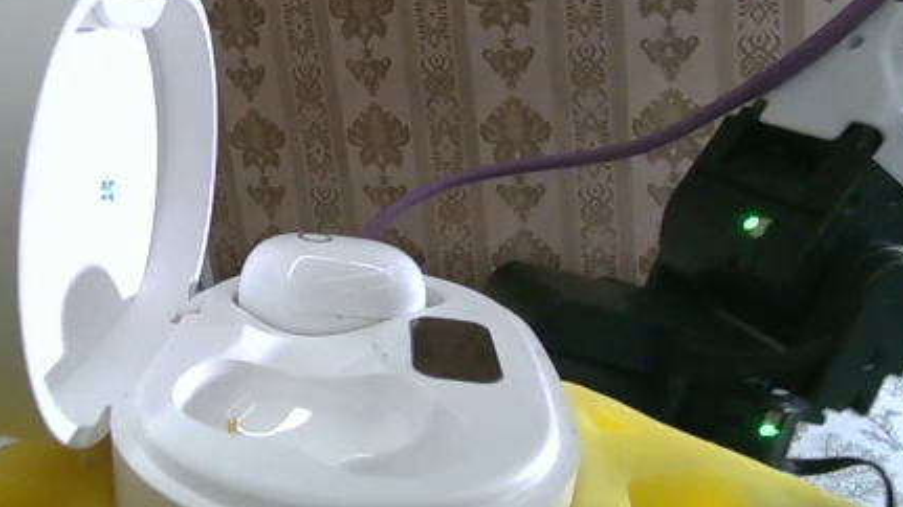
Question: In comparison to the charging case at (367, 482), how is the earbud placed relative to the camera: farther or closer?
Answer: farther

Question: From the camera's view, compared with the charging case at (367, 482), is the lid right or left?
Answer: left

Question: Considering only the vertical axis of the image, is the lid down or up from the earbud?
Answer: up

